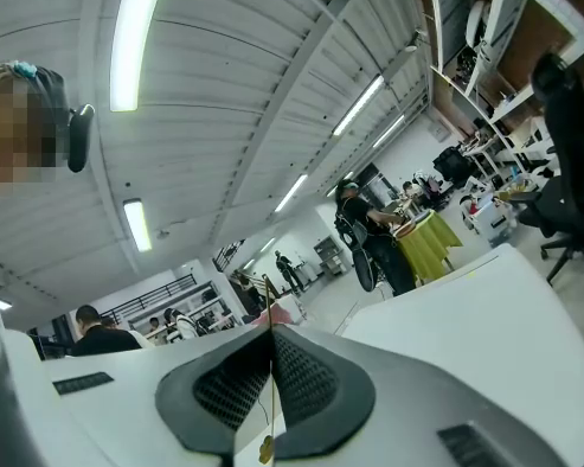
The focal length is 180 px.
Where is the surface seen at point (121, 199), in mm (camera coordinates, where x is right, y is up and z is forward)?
(-2175, 456, 1705)

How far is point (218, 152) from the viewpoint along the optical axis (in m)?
2.301

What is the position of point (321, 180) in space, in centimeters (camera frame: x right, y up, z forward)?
(91.5, 160.4, 537.0)

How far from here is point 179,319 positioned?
2.065m

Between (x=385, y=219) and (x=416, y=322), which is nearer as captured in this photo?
(x=416, y=322)

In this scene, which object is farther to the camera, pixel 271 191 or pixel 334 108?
pixel 271 191

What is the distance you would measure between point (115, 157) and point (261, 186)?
286.0cm

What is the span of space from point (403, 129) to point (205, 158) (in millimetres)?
5516

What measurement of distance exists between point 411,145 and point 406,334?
5.980m

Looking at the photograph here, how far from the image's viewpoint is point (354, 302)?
3.022 m

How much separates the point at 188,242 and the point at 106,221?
7.322 feet

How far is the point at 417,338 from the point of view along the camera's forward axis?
383 mm

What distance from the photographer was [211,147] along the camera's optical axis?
84.01 inches

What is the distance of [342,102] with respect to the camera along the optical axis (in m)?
2.957

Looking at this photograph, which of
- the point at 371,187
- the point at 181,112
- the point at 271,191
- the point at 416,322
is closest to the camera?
the point at 416,322

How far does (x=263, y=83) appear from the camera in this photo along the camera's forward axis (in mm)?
1761

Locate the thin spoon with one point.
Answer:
(273,410)

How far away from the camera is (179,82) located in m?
1.175
